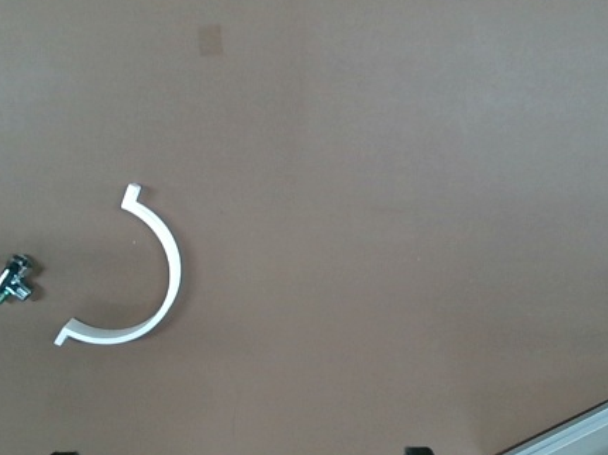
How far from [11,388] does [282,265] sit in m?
0.34

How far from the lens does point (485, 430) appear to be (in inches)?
24.82

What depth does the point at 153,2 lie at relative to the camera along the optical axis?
547 mm

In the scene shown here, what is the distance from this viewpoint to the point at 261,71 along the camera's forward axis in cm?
56.2

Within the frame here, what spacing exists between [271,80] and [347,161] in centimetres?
11.3

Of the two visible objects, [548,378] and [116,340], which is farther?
[548,378]

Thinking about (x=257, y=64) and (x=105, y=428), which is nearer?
(x=257, y=64)

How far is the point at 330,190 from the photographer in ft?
1.91

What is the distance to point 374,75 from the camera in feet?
1.86

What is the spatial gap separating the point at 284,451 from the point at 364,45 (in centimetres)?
45.6

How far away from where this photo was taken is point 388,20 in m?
0.56

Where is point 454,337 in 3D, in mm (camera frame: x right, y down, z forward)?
(168, 123, 612)

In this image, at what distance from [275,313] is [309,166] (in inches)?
6.45

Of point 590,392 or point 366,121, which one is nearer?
point 366,121

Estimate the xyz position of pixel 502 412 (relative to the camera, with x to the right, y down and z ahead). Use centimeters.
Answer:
(22.9, 21.3, 62.8)

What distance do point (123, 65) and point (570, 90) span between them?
0.46 m

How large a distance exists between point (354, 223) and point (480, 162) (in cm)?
14.5

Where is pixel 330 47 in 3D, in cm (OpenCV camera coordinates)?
(2.6, -18.1, 56.1)

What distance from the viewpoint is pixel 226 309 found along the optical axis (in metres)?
0.60

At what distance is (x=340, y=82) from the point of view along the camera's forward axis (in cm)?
56.7

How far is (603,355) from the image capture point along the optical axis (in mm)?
623
